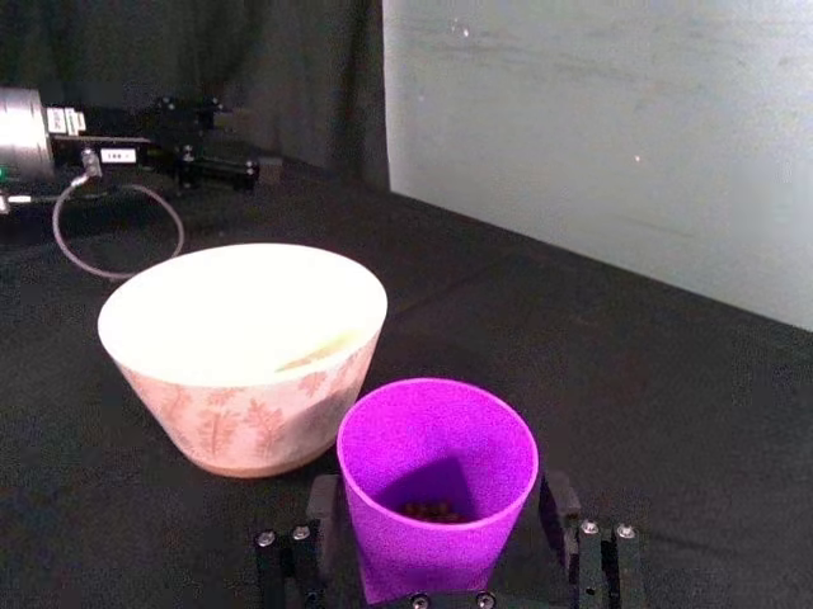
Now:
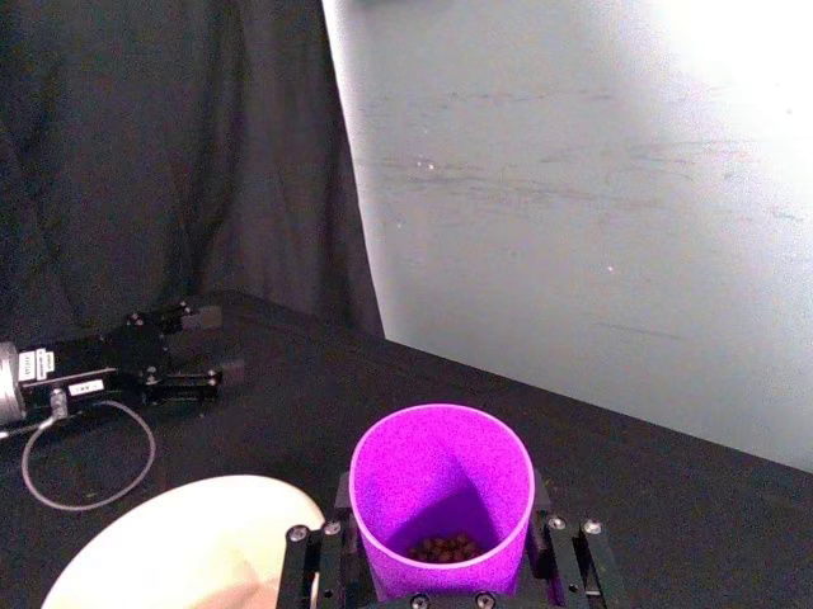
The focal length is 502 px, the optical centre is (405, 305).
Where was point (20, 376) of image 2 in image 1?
[51, 128]
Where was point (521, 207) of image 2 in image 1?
[557, 85]
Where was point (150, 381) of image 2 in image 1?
[187, 157]
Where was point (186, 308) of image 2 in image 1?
[218, 105]
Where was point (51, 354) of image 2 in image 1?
[81, 115]
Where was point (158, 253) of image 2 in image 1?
[167, 86]
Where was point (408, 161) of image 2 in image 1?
[442, 25]
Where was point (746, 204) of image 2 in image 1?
[797, 96]
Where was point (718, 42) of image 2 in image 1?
out of view
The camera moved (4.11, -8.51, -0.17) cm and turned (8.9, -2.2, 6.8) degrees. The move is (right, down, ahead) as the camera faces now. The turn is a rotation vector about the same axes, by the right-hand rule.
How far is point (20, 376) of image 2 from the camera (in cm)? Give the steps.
Same point in image 1: (51, 128)
Lens distortion: small
Corrected for the turn = (51, 128) rotated by (-8.9, 2.2, -6.8) degrees = (78, 254)
Shift in y = 254 - 376 = -122 px
Pixels from centre = 254 - 305 = -51 px
Depth = (focal length · move down - pixels from centre · move ahead) / shift = (502 · (-8.51) - (-51) · (-0.17)) / (-122) = (-4272.02 - 8.67) / (-122) = -4280.69 / (-122) = 35.1 cm
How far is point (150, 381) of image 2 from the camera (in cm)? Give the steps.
Same point in image 1: (187, 157)
Lens distortion: small
Corrected for the turn = (187, 157) rotated by (-8.9, 2.2, -6.8) degrees = (205, 264)
Shift in y = 264 - 381 = -117 px
Pixels from centre = 264 - 305 = -41 px
Depth = (focal length · move down - pixels from centre · move ahead) / shift = (502 · (-8.51) - (-41) · (-0.17)) / (-117) = (-4272.02 - 6.97) / (-117) = -4278.99 / (-117) = 36.6 cm
